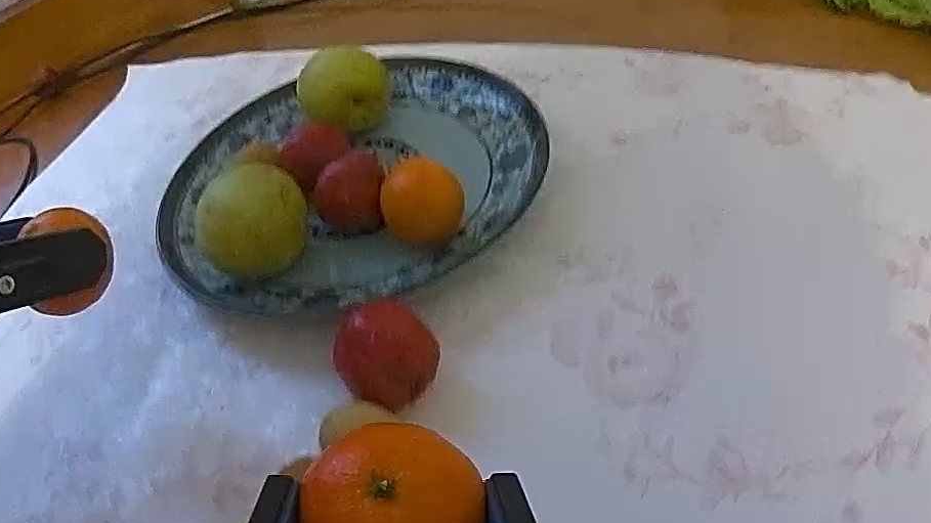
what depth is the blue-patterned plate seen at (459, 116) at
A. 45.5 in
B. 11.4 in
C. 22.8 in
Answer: B
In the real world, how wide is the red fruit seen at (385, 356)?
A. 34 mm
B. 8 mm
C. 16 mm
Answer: A
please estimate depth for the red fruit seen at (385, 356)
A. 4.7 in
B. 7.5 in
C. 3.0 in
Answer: B
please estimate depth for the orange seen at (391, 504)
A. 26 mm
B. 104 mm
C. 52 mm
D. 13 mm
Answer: B
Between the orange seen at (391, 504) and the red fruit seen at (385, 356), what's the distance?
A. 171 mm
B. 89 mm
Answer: B
